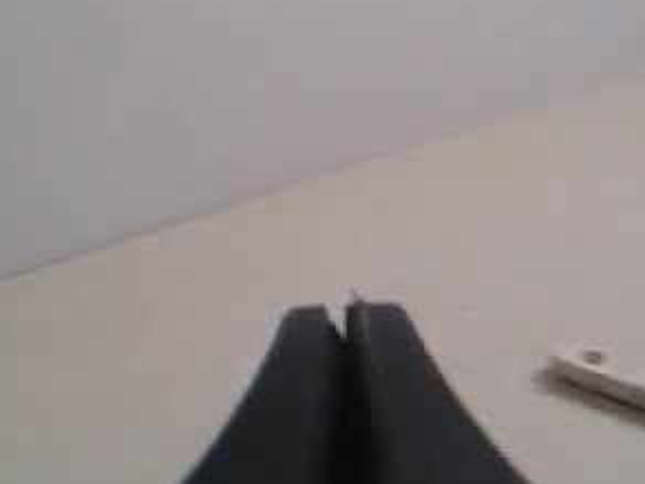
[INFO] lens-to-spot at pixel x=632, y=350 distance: 55.9 cm
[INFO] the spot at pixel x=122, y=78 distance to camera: 71.8 cm
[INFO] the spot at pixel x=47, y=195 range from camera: 72.3 cm
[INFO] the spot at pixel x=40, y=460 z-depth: 53.8 cm
